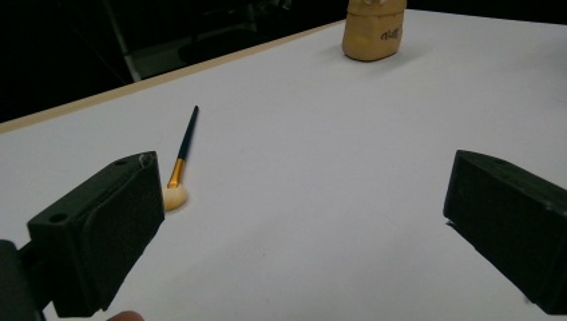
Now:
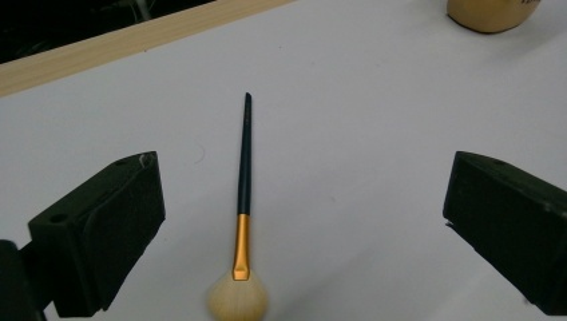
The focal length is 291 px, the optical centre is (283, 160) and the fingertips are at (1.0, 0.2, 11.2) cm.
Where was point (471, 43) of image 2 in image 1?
[360, 68]
